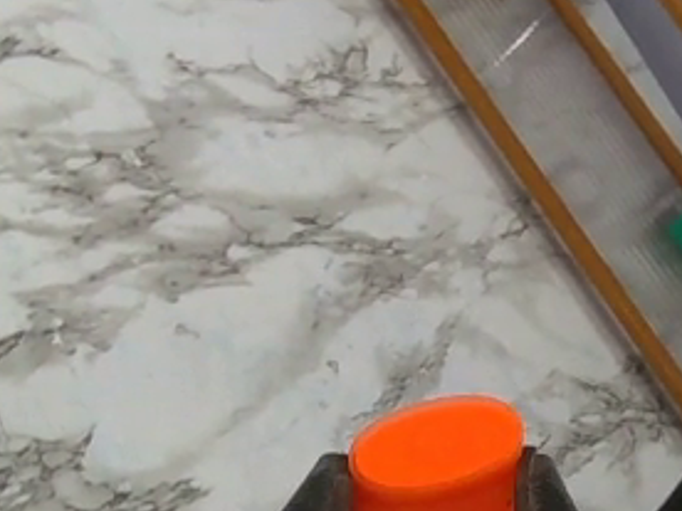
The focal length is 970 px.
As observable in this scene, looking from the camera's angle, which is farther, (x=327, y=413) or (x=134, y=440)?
(x=327, y=413)

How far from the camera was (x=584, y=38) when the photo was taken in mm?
796

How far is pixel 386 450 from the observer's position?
13.6 cm

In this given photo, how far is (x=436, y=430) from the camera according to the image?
137 mm

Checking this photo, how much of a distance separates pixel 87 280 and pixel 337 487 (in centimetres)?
37.8

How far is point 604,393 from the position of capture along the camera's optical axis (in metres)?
0.608

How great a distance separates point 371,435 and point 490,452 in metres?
0.017

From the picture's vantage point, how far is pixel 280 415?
0.491 m

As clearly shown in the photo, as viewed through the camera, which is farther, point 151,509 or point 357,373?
point 357,373

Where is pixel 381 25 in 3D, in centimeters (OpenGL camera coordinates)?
(3.0, 16.1, -70.4)

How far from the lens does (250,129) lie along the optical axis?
59.0cm

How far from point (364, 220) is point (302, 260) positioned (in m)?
0.058

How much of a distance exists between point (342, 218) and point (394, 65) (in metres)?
0.153

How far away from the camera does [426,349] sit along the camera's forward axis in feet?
1.835

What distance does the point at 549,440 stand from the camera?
0.564 m

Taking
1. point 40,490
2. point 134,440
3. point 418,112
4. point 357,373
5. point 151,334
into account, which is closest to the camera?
point 40,490

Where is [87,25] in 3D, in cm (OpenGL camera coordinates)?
(-13.7, 12.5, -57.5)
